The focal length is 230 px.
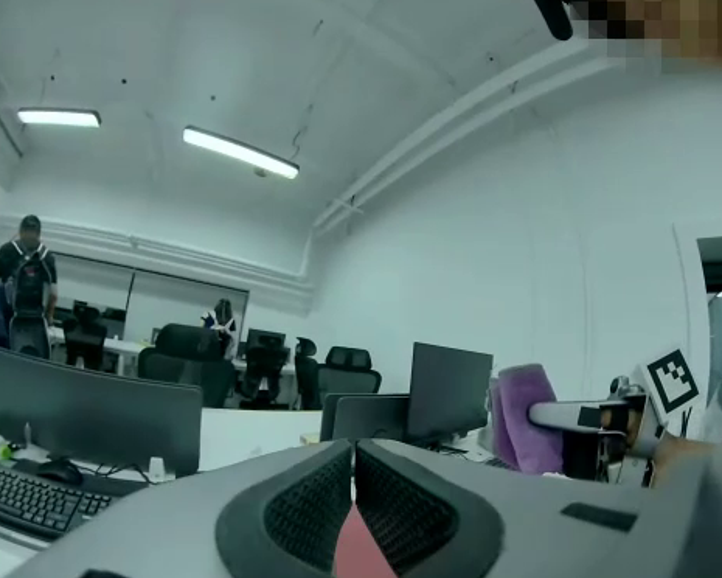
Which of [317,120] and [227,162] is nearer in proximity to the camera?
[317,120]

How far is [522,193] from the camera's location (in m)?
1.40

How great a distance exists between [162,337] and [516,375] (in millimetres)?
1429

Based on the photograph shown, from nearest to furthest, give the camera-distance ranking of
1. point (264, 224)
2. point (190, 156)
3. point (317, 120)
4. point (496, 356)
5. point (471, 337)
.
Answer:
point (496, 356), point (471, 337), point (317, 120), point (190, 156), point (264, 224)

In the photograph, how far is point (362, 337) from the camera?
245.6cm

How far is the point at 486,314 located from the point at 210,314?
2.73 meters

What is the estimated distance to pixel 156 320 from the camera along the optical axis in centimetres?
270.5

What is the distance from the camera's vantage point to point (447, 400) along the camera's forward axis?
0.81 m

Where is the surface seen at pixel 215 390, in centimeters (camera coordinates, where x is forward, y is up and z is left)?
(103.0, -51.9, 77.3)

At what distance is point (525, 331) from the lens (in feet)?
3.88

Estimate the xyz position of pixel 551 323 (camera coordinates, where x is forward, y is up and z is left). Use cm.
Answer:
(107.1, -15.6, -103.7)

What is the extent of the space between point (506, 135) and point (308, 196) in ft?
8.88

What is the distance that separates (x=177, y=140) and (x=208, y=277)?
76.65 inches

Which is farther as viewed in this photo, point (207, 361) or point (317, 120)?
point (317, 120)

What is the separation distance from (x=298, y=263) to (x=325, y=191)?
117.0 centimetres

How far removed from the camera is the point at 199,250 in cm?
257.3

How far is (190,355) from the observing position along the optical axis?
3.426 feet

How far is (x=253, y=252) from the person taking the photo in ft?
10.99

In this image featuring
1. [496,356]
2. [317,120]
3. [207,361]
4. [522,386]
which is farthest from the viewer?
[317,120]

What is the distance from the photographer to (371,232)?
2.86m

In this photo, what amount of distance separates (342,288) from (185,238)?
92.18 inches

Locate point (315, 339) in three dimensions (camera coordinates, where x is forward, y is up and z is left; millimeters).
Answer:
(3365, -742, 669)

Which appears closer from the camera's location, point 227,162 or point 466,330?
point 466,330
